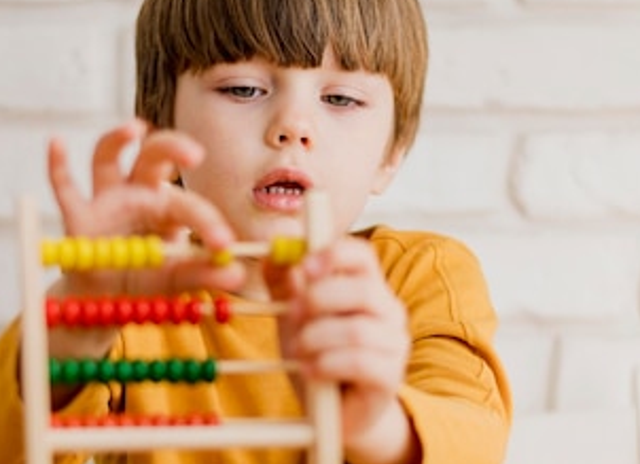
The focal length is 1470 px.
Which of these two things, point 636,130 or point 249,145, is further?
point 636,130

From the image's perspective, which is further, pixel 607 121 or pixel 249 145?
pixel 607 121

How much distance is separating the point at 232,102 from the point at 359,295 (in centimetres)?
50

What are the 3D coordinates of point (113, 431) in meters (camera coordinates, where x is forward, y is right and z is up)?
(0.74, -0.10, -0.10)

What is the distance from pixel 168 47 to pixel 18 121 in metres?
0.23

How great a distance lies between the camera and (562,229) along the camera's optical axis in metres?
1.46

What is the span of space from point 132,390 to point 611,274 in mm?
516

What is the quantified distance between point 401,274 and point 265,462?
0.20 metres

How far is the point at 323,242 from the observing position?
77 cm

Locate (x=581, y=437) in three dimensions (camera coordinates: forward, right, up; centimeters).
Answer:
(131, 23, -18)

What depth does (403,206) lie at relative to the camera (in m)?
1.45

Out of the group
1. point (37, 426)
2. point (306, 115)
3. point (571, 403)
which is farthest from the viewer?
point (571, 403)

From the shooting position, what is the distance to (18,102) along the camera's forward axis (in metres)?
1.44

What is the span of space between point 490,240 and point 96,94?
1.35 feet

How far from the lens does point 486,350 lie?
113 cm

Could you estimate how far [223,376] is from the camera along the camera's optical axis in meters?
1.24

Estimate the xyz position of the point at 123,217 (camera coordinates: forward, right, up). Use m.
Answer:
(0.89, -0.12, 0.01)

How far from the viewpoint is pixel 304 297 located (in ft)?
2.56

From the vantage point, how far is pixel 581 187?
1.47m

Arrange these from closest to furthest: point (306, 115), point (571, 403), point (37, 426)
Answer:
point (37, 426)
point (306, 115)
point (571, 403)

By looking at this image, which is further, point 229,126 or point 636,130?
point 636,130

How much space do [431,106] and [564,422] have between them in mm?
338

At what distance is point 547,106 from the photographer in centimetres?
147
